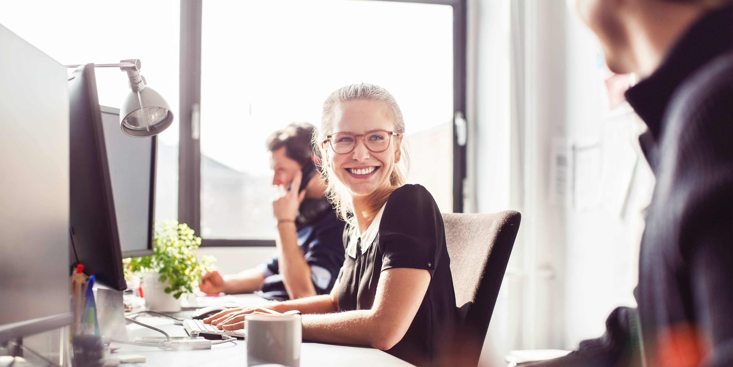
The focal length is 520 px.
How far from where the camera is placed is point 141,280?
147 cm

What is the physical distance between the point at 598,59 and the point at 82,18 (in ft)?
7.19

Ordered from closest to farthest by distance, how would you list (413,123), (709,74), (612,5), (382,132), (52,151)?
(709,74)
(612,5)
(52,151)
(382,132)
(413,123)

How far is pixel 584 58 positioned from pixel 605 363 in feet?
5.78

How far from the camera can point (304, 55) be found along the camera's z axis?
8.72 ft

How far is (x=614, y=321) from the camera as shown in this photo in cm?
68

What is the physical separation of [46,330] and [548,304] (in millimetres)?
2085

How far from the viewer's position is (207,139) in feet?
8.44

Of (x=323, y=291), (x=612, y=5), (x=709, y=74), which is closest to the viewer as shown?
(x=709, y=74)

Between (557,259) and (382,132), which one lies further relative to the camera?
(557,259)

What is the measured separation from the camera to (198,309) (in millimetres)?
1401

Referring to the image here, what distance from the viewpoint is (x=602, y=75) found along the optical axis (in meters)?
2.01

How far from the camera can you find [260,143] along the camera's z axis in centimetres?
259

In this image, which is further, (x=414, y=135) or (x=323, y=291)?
(x=414, y=135)

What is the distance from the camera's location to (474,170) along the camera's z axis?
108 inches

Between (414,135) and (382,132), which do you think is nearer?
(382,132)

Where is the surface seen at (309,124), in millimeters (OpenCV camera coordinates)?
(-228, -237, 2082)

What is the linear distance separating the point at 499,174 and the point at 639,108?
207cm

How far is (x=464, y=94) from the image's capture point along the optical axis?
2.79m

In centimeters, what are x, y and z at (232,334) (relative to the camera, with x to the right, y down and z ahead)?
(-25, 29, 98)

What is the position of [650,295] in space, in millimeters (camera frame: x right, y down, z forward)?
(246, 97, 448)

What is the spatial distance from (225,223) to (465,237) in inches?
67.1

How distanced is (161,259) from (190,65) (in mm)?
1415
